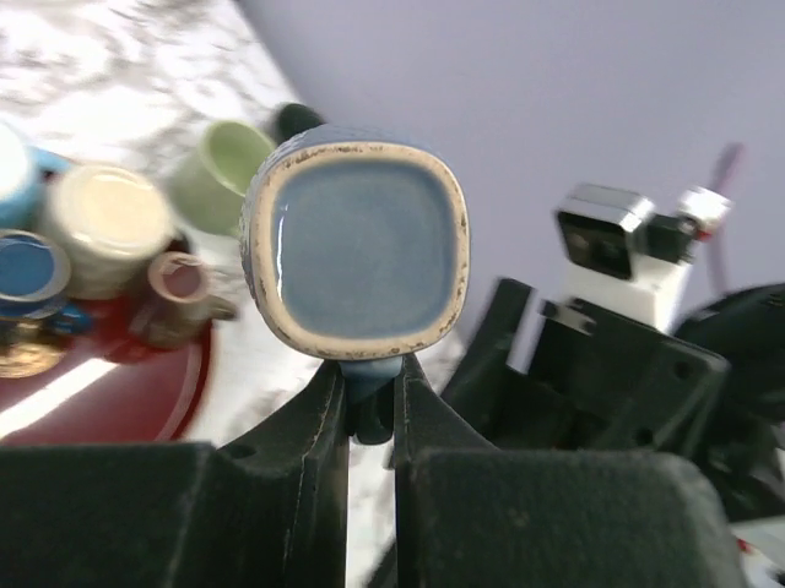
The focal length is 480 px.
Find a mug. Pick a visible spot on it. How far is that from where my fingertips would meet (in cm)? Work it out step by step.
Where the fingertips would meet: at (375, 360), depth ≈ 14.9 cm
Mug: at (209, 184), depth ≈ 44.2 cm
Ahead = object depth − fingertip depth = 44.2 − 14.9 = 29.3 cm
Right of the fingertips ≈ -16.6 cm
Down from the fingertips ≈ -12.6 cm
Total distance = √(ahead² + right² + down²) = √(29.3² + (-16.6)² + (-12.6)²) = 36.0 cm
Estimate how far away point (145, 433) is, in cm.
39.4
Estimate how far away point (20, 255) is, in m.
0.307
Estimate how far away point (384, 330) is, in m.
0.100
